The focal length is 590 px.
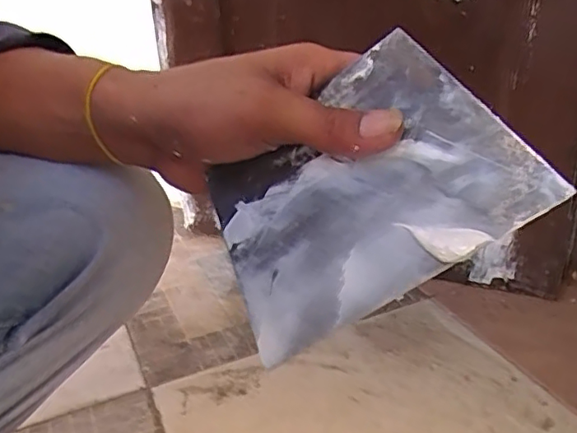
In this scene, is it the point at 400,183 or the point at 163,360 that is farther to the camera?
the point at 163,360

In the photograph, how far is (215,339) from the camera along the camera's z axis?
76.9 cm

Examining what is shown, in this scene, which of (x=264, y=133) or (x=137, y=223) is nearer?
(x=264, y=133)

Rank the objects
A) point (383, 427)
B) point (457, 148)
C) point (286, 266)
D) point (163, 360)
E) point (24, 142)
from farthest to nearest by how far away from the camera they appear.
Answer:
point (163, 360) → point (383, 427) → point (24, 142) → point (286, 266) → point (457, 148)

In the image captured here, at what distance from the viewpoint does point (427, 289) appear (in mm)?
845

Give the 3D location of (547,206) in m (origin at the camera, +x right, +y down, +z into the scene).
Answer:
(0.102, -0.004, 0.234)

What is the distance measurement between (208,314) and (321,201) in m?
0.58

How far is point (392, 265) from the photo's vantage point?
25.6cm

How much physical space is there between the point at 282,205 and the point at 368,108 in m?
0.06

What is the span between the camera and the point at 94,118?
11.48 inches

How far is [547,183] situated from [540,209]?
0.41 inches

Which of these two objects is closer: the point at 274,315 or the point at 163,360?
the point at 274,315

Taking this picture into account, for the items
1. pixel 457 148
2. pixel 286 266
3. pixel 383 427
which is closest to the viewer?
pixel 457 148

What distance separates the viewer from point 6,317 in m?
0.32

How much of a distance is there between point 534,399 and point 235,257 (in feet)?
1.61

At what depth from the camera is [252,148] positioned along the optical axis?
264mm

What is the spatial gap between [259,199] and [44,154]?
131 millimetres

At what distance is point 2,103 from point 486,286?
0.69 m

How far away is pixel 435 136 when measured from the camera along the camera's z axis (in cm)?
25.2

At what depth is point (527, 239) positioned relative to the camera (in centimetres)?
77.1

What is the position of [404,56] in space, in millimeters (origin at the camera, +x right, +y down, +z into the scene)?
(50, -70, 257)

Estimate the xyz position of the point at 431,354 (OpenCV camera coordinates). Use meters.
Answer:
(0.173, 0.167, 0.717)

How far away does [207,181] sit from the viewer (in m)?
0.29
